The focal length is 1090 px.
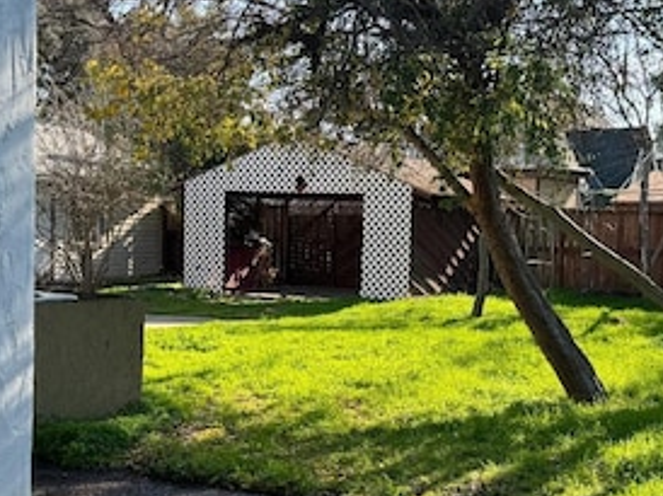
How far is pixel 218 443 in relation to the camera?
766 cm

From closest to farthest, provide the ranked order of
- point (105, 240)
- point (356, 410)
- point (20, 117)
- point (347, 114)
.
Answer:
point (20, 117)
point (347, 114)
point (356, 410)
point (105, 240)

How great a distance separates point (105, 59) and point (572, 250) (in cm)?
1314

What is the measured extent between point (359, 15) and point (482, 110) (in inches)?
40.6

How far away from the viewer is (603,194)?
20.0m

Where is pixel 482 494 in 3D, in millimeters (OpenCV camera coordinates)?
(877, 1431, 6201)

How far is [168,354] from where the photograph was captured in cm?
1220

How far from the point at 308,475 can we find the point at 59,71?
45.6 ft

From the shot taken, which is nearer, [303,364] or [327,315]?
[303,364]

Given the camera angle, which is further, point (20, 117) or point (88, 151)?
point (88, 151)

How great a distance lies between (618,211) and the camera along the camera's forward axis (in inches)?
832

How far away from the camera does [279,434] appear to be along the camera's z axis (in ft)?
26.3

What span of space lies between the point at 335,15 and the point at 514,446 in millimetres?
3102

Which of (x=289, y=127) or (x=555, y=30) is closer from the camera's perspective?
(x=555, y=30)

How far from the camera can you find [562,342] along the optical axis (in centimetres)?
891

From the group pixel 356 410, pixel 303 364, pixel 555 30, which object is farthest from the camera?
pixel 303 364

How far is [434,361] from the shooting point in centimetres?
1125

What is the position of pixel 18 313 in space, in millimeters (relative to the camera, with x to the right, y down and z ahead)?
(-1007, 213, 3565)

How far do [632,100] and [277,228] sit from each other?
17.8 meters

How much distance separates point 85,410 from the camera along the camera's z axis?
8.39m

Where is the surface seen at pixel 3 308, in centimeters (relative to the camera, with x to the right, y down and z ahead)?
(-104, 19, 351)

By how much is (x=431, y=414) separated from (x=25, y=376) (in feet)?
17.4

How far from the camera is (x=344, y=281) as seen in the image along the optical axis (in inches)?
981
